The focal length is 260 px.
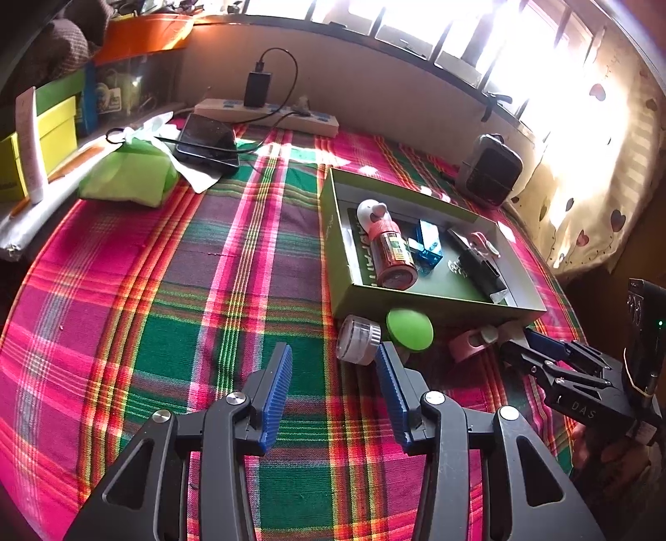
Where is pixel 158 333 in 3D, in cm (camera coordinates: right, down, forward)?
(-10.3, 3.0, 12.5)

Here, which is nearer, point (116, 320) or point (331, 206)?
point (116, 320)

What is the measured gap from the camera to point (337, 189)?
24.9 cm

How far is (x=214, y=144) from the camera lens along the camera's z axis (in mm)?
241

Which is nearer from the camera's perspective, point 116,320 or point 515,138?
point 116,320

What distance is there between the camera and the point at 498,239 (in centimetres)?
29.1

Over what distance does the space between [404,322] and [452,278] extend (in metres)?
0.12

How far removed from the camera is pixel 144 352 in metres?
0.12

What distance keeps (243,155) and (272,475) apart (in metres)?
0.32

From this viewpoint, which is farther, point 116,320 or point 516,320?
point 516,320

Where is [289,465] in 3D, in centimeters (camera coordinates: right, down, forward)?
(-2.2, 9.3, 10.5)

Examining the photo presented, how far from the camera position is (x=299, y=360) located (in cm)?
14.5

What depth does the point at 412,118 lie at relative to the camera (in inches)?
18.61

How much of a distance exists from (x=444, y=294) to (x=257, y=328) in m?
0.16

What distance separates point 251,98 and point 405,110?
32.9cm

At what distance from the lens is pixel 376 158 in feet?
1.29

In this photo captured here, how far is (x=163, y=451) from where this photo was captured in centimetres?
4.8

